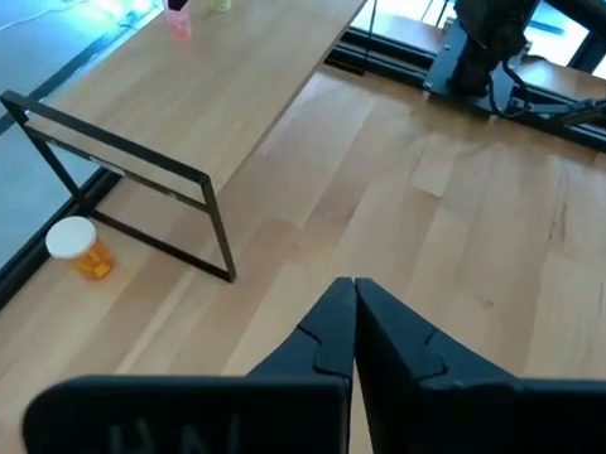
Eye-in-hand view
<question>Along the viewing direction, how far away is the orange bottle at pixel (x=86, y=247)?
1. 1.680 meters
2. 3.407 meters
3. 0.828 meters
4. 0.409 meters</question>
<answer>4.</answer>
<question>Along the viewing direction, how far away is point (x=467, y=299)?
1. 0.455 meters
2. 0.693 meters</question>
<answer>1.</answer>
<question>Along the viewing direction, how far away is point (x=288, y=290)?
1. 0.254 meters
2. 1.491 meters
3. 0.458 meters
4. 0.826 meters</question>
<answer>3.</answer>
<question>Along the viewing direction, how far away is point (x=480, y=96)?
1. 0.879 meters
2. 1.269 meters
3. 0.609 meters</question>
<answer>3.</answer>
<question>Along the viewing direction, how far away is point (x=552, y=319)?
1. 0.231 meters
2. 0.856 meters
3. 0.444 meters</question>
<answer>3.</answer>
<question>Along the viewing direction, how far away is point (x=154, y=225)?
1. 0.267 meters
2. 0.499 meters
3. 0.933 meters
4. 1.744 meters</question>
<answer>2.</answer>
